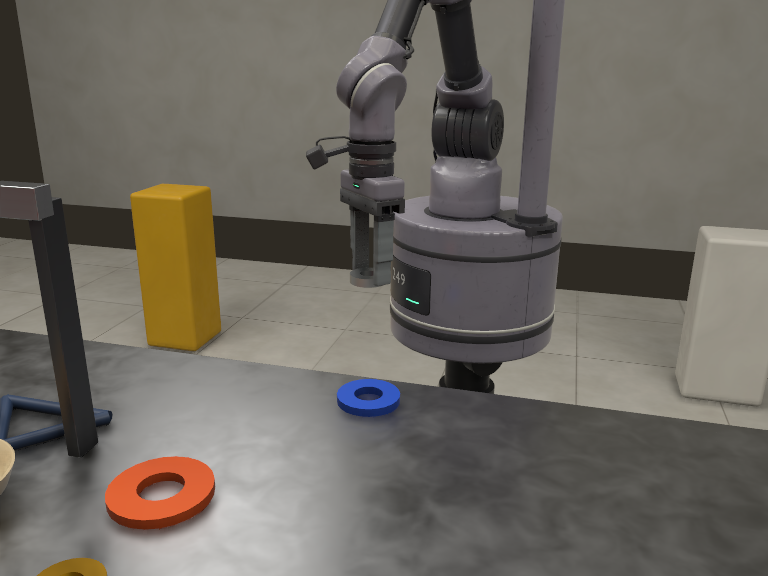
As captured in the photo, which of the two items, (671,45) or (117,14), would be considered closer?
(671,45)

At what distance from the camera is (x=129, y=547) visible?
75.9 centimetres

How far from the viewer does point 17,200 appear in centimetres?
80.6

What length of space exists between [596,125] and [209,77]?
3141 mm

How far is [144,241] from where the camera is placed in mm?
3221

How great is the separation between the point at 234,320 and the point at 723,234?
2452mm

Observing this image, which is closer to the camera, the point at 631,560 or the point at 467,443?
the point at 631,560

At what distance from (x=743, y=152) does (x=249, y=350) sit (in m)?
3.731

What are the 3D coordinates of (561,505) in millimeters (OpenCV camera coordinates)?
(218, 267, 835)

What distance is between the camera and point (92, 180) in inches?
247.86

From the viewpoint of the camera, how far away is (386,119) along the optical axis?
0.919 m

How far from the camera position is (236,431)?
3.246ft

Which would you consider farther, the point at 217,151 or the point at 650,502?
the point at 217,151

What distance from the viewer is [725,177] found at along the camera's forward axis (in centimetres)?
488.9

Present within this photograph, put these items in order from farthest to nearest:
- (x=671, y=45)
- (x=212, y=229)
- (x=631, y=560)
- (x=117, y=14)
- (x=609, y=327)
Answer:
1. (x=117, y=14)
2. (x=671, y=45)
3. (x=609, y=327)
4. (x=212, y=229)
5. (x=631, y=560)

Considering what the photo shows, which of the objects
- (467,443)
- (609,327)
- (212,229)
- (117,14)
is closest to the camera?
(467,443)

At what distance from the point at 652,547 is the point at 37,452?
79.8 centimetres

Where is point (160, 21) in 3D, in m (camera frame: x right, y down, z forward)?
(-1.848, -2.204, 5.628)

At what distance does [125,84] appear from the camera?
5.895 meters

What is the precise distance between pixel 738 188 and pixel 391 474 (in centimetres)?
483.1

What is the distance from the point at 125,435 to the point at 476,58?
844 millimetres

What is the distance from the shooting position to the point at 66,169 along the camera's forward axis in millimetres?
6332

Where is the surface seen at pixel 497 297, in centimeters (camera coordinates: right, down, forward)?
(20.9, 1.8, 125.5)
